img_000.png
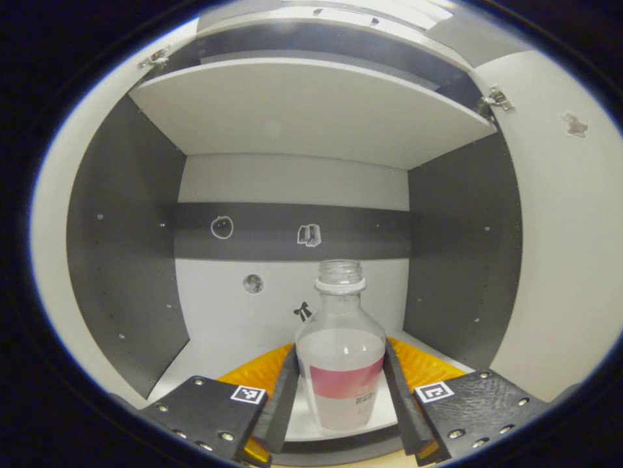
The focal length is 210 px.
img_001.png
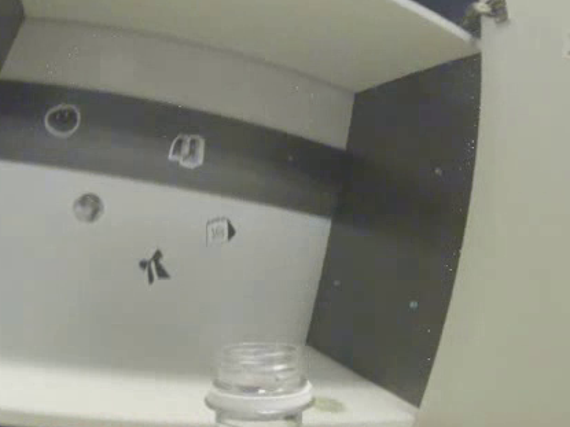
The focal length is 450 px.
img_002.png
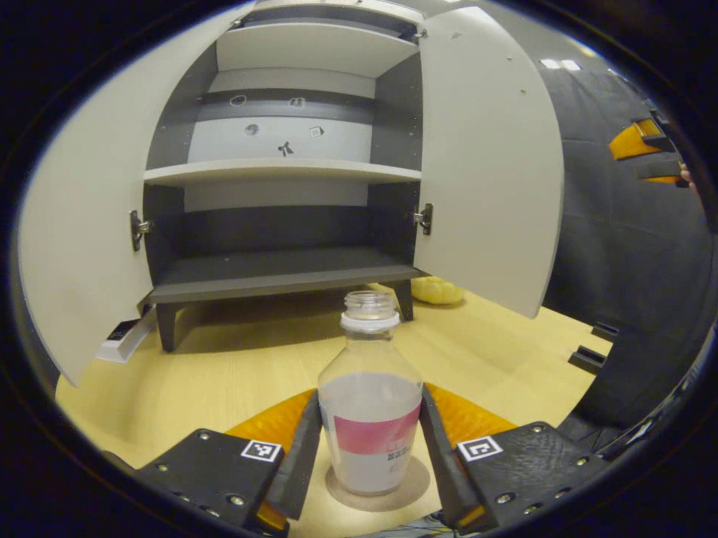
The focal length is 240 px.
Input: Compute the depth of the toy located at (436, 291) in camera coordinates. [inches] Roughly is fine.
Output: 19 inches
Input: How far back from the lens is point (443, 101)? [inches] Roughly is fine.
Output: 12 inches
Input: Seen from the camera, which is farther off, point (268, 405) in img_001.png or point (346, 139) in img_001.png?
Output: point (346, 139) in img_001.png
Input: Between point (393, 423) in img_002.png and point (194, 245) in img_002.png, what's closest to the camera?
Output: point (393, 423) in img_002.png
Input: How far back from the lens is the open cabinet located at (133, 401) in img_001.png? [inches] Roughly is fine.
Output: 11 inches
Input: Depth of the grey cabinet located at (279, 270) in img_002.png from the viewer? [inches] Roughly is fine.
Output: 15 inches
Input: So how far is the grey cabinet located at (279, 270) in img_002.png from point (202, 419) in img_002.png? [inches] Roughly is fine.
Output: 11 inches
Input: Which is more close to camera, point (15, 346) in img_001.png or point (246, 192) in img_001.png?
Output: point (15, 346) in img_001.png
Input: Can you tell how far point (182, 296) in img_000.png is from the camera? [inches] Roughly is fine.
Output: 14 inches
